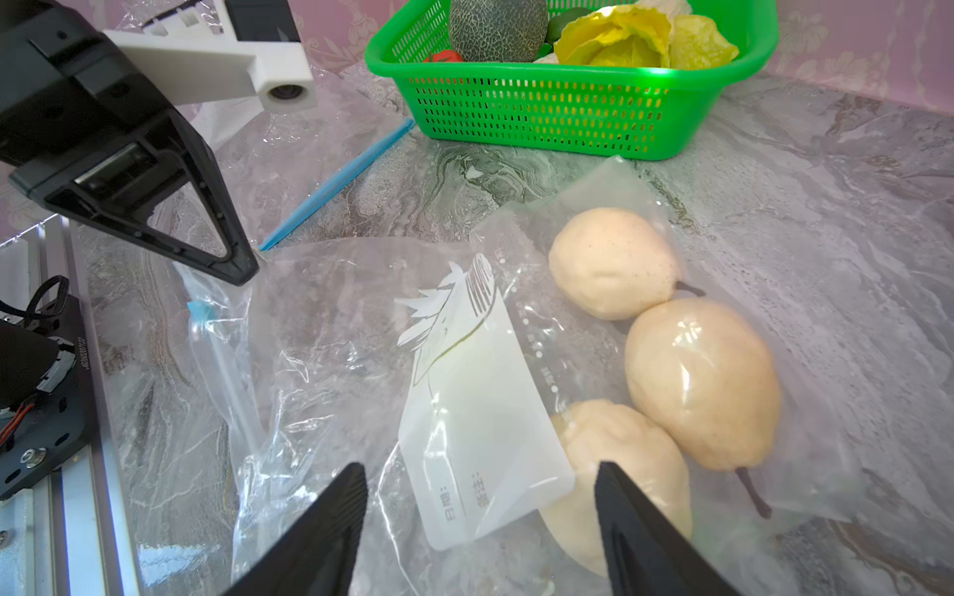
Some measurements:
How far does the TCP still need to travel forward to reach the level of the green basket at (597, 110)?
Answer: 27.6 centimeters
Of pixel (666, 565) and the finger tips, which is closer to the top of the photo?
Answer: the finger tips
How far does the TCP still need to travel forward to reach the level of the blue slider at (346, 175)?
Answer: 35.5 centimeters
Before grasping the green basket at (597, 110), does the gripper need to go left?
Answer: nope
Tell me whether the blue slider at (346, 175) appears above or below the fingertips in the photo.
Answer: above
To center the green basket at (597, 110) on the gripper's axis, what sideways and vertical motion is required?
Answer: right: 10.5 centimeters; up: 9.0 centimeters
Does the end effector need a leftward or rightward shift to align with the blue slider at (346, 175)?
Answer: left
